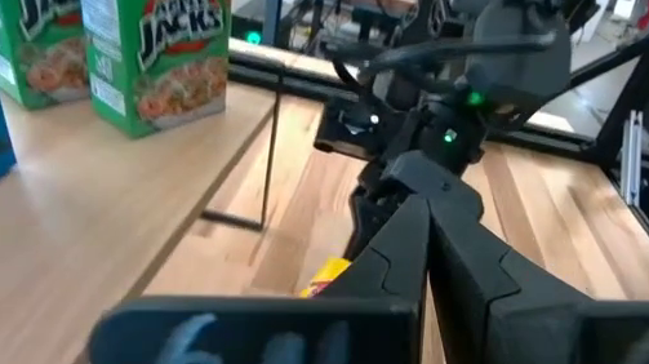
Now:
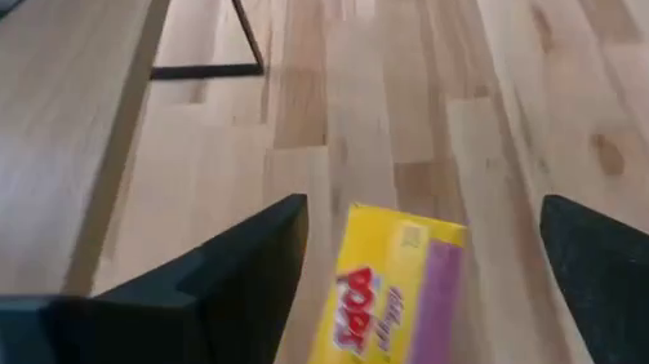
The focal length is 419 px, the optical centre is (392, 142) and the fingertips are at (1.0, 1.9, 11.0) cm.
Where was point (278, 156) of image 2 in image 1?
[251, 292]
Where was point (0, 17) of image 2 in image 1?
[158, 131]
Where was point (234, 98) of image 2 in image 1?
[232, 241]
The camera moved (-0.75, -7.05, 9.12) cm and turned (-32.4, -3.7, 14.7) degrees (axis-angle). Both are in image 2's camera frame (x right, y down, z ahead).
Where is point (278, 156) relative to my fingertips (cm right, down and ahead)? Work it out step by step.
Same point in image 1: (251, 292)
Lens distortion: small
With the camera's turn undone = (251, 292) rotated by (32.4, 3.7, -14.7) degrees = (297, 75)
Shift in y = 75 − 156 = -81 px
Pixels from centre = 75 − 142 = -67 px
Depth = (focal length × move down − pixels from centre × move ahead) ÷ shift = (419 × (-7.05) − (-67) × 9.12) ÷ (-81) = (-2953.95 − (-611.04)) ÷ (-81) = -2342.91 ÷ (-81) = 28.9 cm
Right of the camera = (x − centre x) × depth ÷ focal length = (278 − 392) × 28.9 ÷ 419 = -7.9 cm
Down from the camera = (y − centre y) × depth ÷ focal length = (156 − 142) × 28.9 ÷ 419 = 1.0 cm
From the fingertips = (right, down, depth) − fingertips = (-7.9, 1.0, 28.9) − (1.0, 1.9, 11.0) = (-8.9, -0.9, 17.9) cm
Would closing now pinch that exact spot? no
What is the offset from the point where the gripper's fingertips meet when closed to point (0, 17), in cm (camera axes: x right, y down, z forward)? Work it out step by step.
Same point in image 1: (158, 131)
Lens distortion: small
With the camera's turn undone = (158, 131) rotated by (32.4, 3.7, -14.7) degrees = (134, -60)
Shift in x = 134 − 0 = 134 px
Pixels from centre = 134 − 392 = -258 px
Depth = (focal length × move right − pixels from centre × move ahead) ÷ shift = (419 × (-0.75) − (-258) × 9.12) ÷ 134 = (-314.25 − (-2352.96)) ÷ 134 = 2038.71 ÷ 134 = 15.2 cm
Right of the camera ≈ -14.4 cm
Down from the camera ≈ -4.6 cm
From the fingertips = (right, down, depth) − fingertips = (-14.4, -4.6, 15.2) − (1.0, 1.9, 11.0) = (-15.4, -6.5, 4.2) cm
Would closing now pinch that exact spot? no
